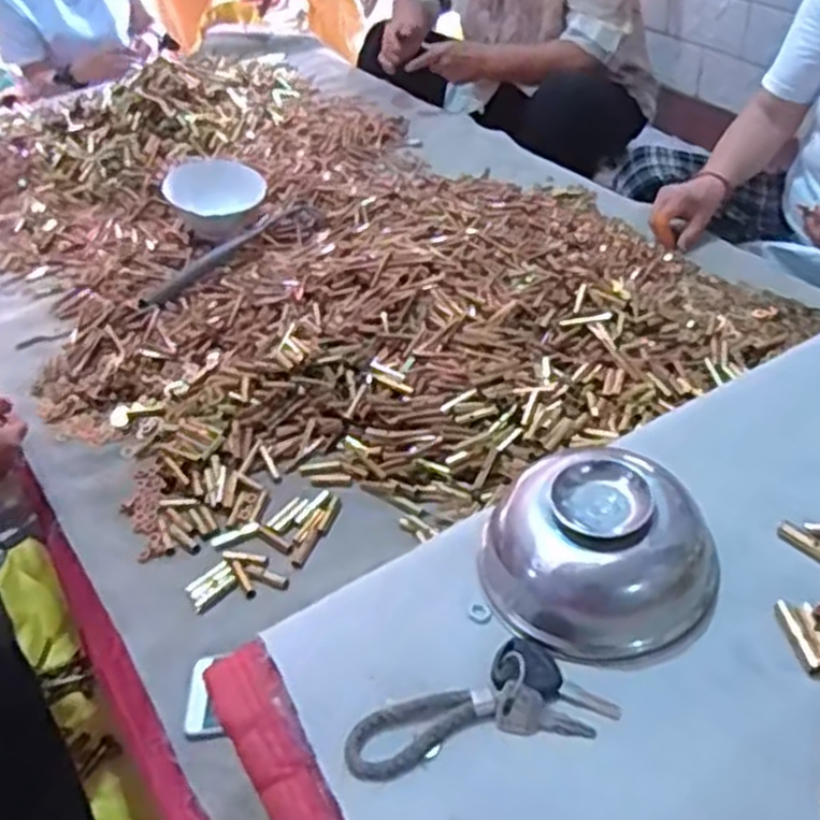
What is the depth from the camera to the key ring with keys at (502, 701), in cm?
45.0
